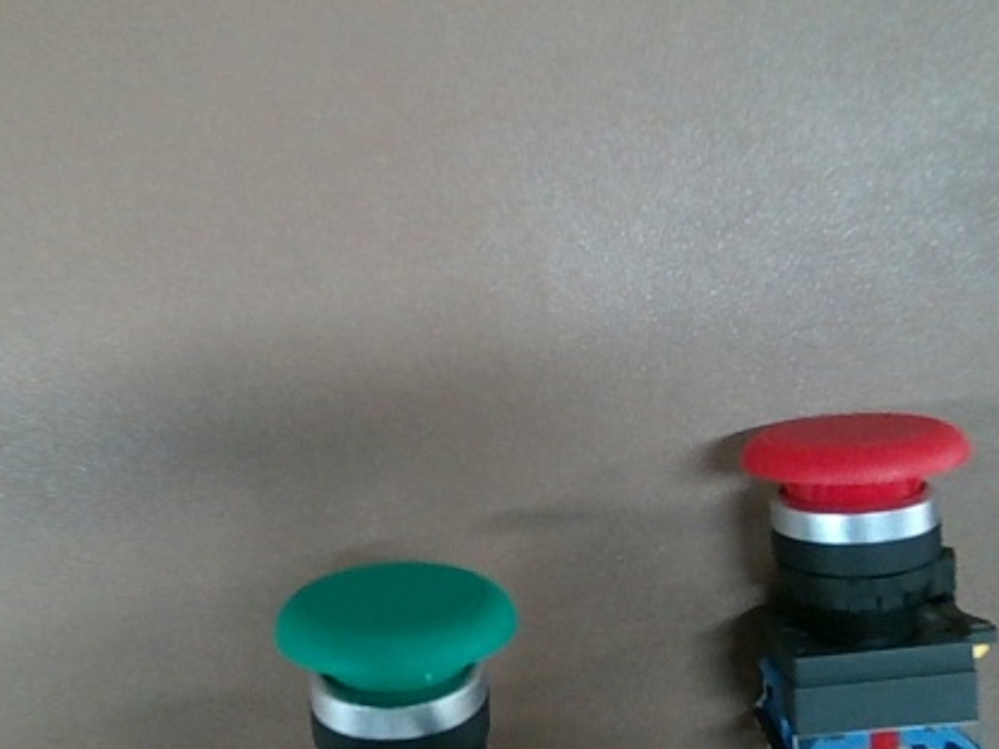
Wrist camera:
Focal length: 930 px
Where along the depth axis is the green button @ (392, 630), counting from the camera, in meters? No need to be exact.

0.13m

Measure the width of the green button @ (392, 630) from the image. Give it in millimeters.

35mm

